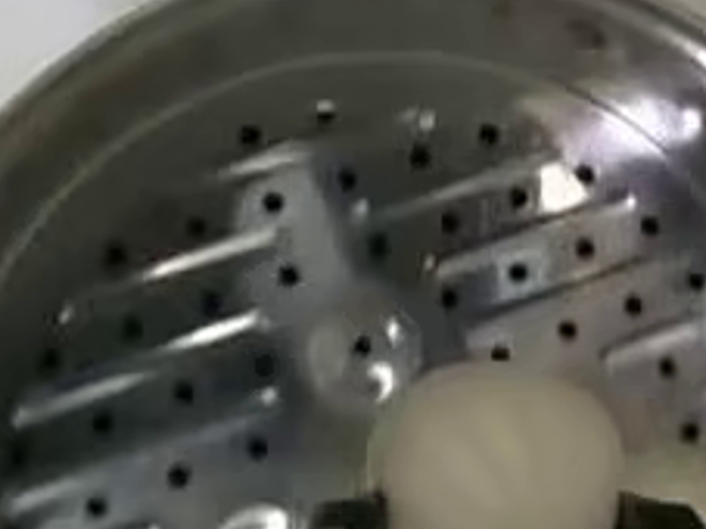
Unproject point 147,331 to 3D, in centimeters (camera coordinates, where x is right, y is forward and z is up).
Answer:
(-6.1, 31.7, -2.0)

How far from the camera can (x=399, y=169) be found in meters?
0.330

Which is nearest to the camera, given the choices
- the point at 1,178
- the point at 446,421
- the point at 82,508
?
the point at 446,421

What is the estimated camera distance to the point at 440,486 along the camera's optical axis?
22.4cm

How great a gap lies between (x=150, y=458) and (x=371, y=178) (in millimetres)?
110

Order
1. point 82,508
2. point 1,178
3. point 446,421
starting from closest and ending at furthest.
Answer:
1. point 446,421
2. point 1,178
3. point 82,508

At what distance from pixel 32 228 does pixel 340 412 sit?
10.6cm

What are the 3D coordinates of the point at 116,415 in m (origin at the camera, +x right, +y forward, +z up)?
(-0.070, 0.314, -0.046)

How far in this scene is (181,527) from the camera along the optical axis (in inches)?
12.23

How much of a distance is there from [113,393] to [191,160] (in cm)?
7.4

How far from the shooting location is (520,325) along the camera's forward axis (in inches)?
13.00

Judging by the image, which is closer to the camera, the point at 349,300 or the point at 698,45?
the point at 698,45

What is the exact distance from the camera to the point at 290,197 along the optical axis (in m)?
0.324

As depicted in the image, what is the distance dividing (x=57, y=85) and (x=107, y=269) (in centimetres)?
6.9

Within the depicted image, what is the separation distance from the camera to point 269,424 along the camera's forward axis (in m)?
0.318

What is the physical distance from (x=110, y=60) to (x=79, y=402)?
0.104 metres

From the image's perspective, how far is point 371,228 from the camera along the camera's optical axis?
1.075ft

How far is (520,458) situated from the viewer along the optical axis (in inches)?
8.78

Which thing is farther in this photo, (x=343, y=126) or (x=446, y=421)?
(x=343, y=126)

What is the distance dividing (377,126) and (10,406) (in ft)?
0.457

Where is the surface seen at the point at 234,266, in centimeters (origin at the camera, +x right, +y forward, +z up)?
(-3.6, 32.1, -0.1)

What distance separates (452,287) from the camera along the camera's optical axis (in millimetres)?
330
